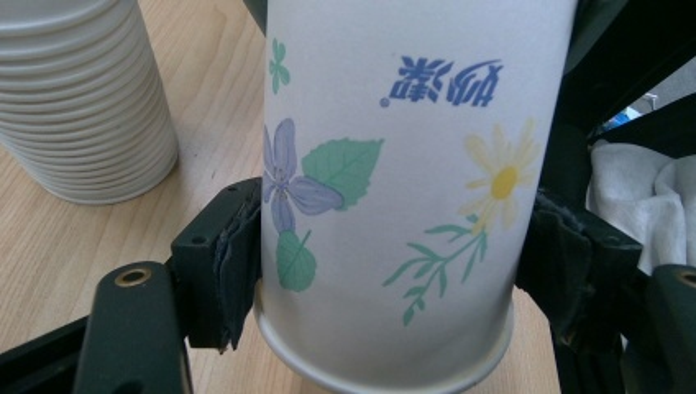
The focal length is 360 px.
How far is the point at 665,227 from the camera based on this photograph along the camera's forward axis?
222mm

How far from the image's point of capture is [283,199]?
0.231 feet

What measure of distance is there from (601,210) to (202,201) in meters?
0.262

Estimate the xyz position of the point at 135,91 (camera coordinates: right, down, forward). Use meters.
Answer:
(-0.089, -0.044, 0.148)

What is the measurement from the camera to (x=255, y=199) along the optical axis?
0.290 ft

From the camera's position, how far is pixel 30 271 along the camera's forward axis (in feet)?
0.534

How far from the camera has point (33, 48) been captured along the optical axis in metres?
0.110

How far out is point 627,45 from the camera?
13.65 inches

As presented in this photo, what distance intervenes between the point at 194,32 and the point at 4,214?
0.552 ft

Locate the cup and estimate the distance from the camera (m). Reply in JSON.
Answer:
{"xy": [394, 179], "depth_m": 0.061}

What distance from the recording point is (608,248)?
0.068 meters

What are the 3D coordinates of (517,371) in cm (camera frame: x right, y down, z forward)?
(9.0, 9.3, 18.8)

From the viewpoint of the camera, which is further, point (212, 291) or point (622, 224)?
point (622, 224)

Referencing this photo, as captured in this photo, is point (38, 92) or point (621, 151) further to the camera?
point (621, 151)

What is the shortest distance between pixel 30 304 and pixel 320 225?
168 millimetres

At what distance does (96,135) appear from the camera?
5.81 inches

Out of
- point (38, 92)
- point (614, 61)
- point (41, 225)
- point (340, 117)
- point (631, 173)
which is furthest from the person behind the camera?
point (614, 61)

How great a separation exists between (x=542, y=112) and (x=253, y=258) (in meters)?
0.068
